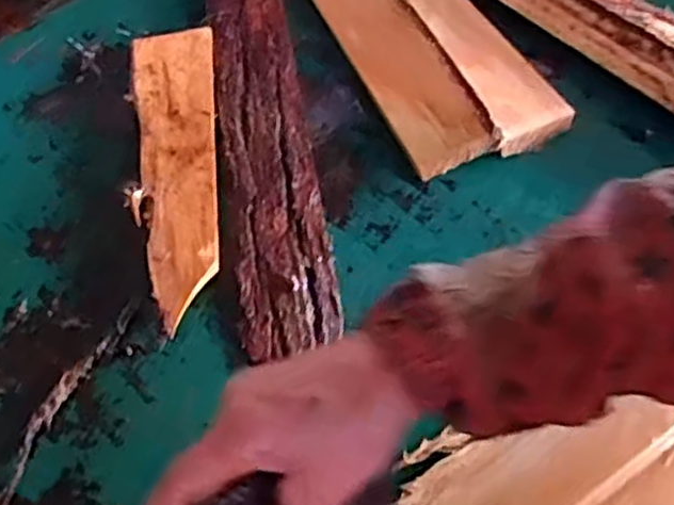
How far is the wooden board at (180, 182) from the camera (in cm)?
61.6
